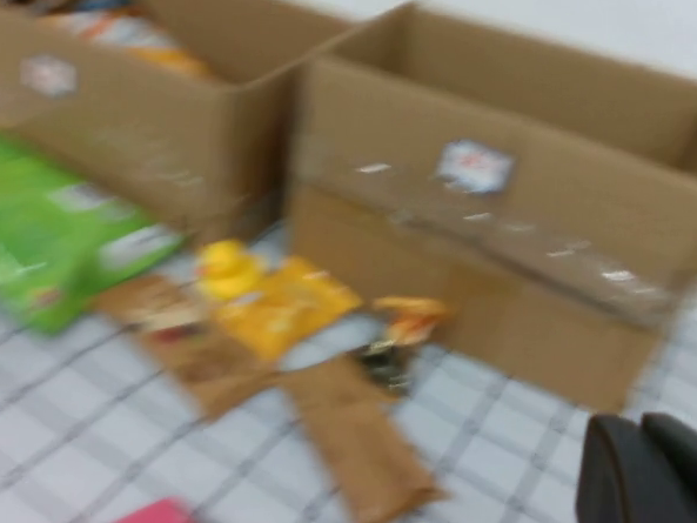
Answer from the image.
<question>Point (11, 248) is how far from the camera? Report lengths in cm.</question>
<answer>47.3 centimeters</answer>
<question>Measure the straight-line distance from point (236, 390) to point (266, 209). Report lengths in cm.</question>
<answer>18.7 centimeters</answer>
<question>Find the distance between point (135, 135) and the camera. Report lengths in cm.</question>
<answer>52.6 centimeters</answer>
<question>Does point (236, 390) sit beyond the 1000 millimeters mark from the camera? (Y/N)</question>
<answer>N</answer>
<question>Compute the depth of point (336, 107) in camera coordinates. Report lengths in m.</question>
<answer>0.454 meters</answer>
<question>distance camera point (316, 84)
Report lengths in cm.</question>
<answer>45.3 centimeters</answer>
